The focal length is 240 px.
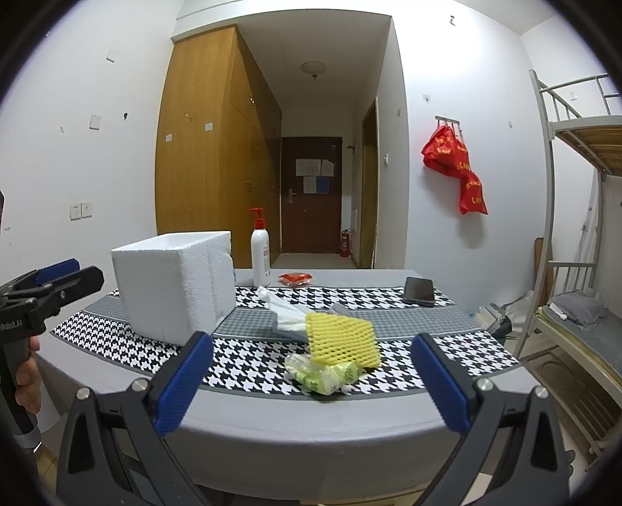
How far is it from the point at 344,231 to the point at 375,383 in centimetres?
387.7

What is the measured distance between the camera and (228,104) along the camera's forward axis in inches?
56.31

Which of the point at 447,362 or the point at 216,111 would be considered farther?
the point at 216,111

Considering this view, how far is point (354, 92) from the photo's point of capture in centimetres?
269.7

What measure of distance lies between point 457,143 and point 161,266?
165.0 cm

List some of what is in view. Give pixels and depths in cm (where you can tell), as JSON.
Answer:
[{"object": "yellow foam net", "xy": [342, 339]}, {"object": "white foam box", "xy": [175, 284], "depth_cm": 30.1}, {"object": "red packet", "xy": [296, 277], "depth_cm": 60.7}, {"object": "pump bottle", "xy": [259, 257], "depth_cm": 57.8}, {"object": "table", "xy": [319, 424], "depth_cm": 21.2}, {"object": "dark phone", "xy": [419, 290], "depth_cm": 54.1}]

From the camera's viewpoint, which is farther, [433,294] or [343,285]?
[343,285]

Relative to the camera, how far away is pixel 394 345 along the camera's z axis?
1.155 ft

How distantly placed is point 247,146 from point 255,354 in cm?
217.0

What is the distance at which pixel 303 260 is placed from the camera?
3.76m

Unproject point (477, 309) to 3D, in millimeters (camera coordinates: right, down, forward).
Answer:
(1345, 359, 1565)

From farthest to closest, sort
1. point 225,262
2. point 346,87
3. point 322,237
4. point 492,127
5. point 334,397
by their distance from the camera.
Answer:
1. point 322,237
2. point 346,87
3. point 492,127
4. point 225,262
5. point 334,397

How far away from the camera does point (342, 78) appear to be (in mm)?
2287

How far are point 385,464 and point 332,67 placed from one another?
10.152 ft

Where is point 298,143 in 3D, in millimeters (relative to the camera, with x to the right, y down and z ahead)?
(-218, -2087, 3716)

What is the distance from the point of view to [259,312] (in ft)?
1.54

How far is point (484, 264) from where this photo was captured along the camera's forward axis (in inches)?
57.87

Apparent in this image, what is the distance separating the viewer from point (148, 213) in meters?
1.47
